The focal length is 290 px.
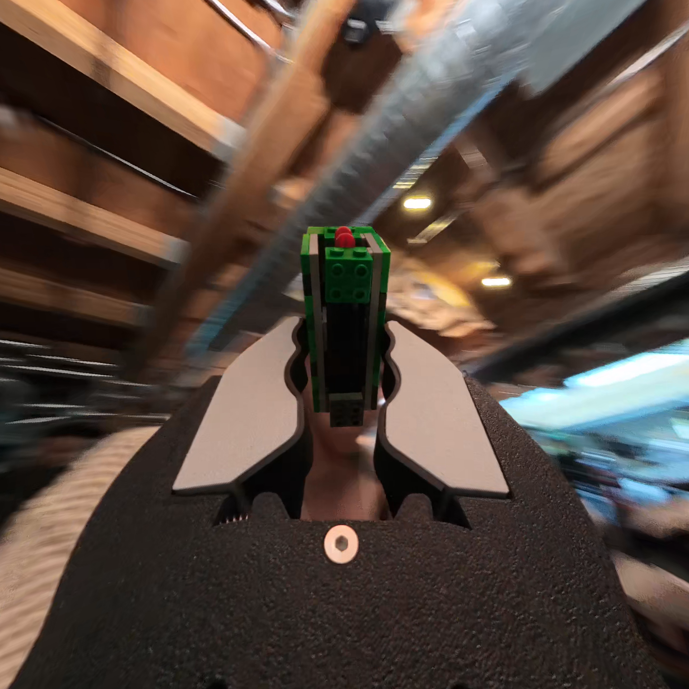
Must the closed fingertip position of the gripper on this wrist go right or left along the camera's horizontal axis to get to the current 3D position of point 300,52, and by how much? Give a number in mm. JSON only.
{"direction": "left", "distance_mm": 222}

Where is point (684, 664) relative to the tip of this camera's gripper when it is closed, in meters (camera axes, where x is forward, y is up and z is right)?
(0.042, -0.214, 0.217)

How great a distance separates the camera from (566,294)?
457.2cm

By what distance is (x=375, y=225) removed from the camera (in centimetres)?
311.5

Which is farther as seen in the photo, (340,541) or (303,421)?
(303,421)

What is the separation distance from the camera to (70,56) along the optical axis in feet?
4.971

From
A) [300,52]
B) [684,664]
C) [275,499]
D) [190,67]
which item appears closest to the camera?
[275,499]

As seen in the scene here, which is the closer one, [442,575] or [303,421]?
[442,575]

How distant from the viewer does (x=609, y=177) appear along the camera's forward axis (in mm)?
3045

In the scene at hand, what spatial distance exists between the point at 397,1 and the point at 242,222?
1.517 meters

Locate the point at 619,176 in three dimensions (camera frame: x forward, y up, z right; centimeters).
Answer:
(306.5, 178.2, 292.0)

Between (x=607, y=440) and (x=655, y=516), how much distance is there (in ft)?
18.308

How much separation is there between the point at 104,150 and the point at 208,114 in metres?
0.878

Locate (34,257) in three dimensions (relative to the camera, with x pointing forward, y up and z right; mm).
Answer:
(2765, 836, -2967)

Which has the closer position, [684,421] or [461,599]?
[461,599]

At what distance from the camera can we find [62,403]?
392.5cm

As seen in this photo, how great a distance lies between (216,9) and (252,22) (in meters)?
0.200

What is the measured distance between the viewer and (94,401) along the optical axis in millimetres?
3894

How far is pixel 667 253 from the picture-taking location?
381.8 cm

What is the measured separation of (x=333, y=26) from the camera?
138.6 cm

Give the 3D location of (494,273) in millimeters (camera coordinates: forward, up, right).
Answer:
(4189, 1027, 2171)

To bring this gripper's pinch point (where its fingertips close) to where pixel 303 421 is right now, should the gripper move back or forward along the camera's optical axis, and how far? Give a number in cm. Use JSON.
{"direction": "back", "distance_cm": 6.7}

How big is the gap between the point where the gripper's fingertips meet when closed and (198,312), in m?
4.317

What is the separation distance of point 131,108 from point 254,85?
85.6 centimetres

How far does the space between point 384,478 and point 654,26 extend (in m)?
3.678

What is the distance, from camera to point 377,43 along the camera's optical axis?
1879 mm

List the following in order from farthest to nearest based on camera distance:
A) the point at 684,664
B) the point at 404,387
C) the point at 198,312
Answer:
the point at 198,312 > the point at 684,664 > the point at 404,387
